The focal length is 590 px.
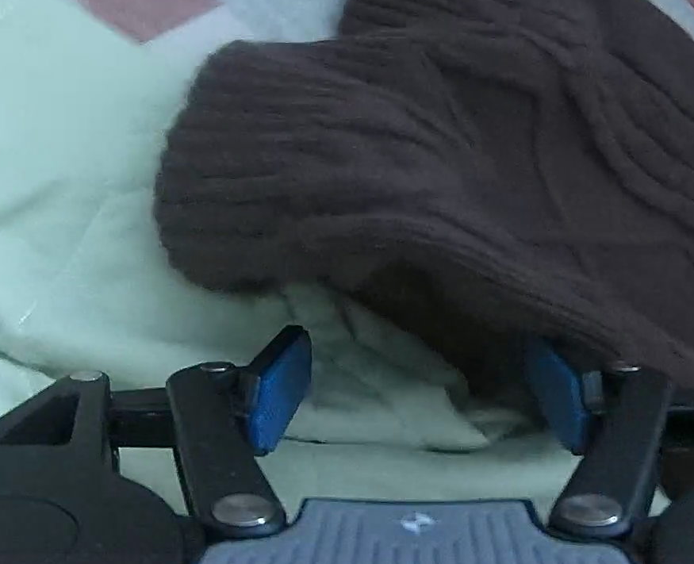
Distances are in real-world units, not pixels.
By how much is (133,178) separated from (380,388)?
11.1 centimetres

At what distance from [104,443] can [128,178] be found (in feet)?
0.443

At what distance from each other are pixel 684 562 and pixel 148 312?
165mm

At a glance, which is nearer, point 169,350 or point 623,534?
point 623,534

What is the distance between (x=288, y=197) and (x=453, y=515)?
10.6cm

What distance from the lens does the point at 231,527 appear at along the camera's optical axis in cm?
6.4

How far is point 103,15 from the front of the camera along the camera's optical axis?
222mm

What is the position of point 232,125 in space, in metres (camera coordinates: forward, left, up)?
(0.168, 0.034, 0.045)

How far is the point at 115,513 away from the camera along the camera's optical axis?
0.064m

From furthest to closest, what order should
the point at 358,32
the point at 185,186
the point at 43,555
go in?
the point at 358,32 → the point at 185,186 → the point at 43,555

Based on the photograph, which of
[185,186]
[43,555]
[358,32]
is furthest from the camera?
[358,32]

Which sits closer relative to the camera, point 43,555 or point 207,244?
point 43,555

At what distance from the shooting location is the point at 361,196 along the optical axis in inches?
5.85

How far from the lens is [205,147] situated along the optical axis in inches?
6.58

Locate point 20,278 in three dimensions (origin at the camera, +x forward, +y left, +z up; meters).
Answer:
(0.172, 0.107, -0.001)

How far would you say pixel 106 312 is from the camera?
0.586 ft

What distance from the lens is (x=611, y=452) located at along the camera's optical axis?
0.241 feet

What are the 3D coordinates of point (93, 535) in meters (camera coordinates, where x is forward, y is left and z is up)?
(0.060, 0.030, -0.030)

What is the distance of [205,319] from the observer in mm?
181

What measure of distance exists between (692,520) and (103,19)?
261mm

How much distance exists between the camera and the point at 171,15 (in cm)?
23.3

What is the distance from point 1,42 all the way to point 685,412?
0.249 metres

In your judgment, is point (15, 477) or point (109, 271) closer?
point (15, 477)
